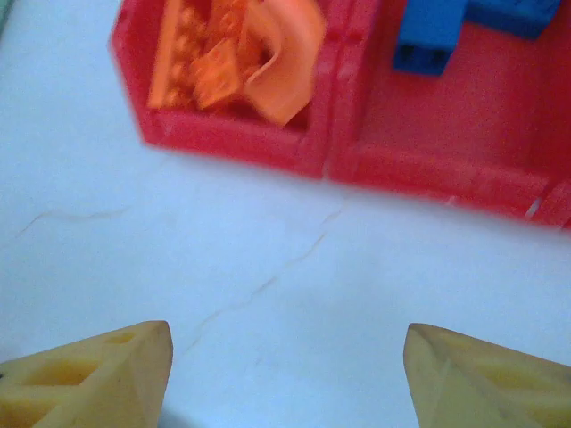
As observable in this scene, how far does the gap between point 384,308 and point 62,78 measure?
0.994ft

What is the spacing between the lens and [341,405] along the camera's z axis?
0.207m

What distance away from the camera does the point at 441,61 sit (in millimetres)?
205

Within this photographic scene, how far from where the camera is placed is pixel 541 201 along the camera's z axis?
16.7 cm

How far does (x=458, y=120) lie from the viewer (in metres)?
0.213

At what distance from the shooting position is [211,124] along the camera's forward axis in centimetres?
20.1

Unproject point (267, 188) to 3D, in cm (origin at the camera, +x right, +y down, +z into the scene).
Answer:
(-1.1, -1.7, 23.5)

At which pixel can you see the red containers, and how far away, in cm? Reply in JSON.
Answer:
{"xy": [240, 143], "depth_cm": 20.2}

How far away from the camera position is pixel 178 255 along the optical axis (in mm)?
241

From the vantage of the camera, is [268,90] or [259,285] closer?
[268,90]

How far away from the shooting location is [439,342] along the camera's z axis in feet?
0.256

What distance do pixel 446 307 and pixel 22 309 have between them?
0.974 feet

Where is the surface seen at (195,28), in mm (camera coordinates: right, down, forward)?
(-54, -114, 214)

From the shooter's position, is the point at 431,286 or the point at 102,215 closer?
the point at 431,286

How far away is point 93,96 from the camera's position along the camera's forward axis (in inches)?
10.82

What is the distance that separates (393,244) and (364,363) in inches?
2.87

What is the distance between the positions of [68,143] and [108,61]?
7.2 cm

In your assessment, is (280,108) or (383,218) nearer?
(280,108)
